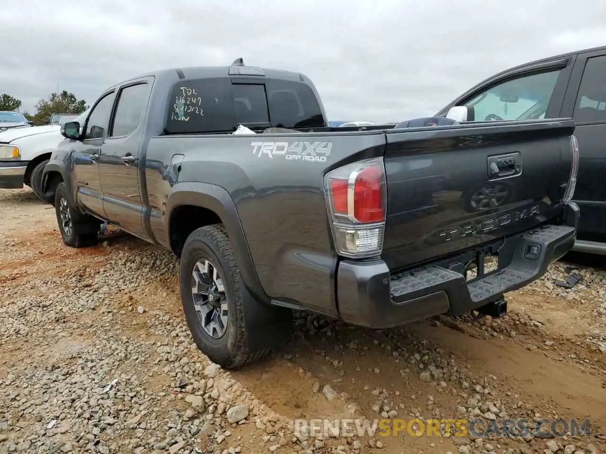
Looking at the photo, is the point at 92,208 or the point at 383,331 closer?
the point at 383,331

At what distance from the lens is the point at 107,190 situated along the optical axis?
435 centimetres

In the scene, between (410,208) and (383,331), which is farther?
(383,331)

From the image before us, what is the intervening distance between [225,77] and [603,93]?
3.21 m

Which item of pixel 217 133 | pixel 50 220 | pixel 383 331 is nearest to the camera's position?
pixel 383 331

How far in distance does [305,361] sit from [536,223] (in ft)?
5.32

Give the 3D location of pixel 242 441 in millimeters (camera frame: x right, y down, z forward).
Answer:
(-299, 1064, 2369)

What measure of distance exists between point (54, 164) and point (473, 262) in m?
4.96

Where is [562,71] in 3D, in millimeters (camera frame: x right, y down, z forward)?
(2370, -1426, 4371)

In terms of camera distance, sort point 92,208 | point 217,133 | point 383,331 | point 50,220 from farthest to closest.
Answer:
point 50,220
point 92,208
point 217,133
point 383,331

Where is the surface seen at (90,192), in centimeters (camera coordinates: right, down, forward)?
(-213, -35, 480)

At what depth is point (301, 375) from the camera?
2.79m

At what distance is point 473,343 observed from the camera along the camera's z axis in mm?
3156

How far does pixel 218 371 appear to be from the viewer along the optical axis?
290 centimetres

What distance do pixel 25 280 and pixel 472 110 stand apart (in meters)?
4.50

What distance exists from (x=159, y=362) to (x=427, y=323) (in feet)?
6.09

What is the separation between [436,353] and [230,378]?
1279 mm

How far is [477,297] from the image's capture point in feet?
7.75

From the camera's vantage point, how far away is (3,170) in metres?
8.44

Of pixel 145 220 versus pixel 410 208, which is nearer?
pixel 410 208

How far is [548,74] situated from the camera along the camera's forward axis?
451 centimetres

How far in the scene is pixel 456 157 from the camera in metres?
2.27

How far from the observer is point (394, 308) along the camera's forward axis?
204cm
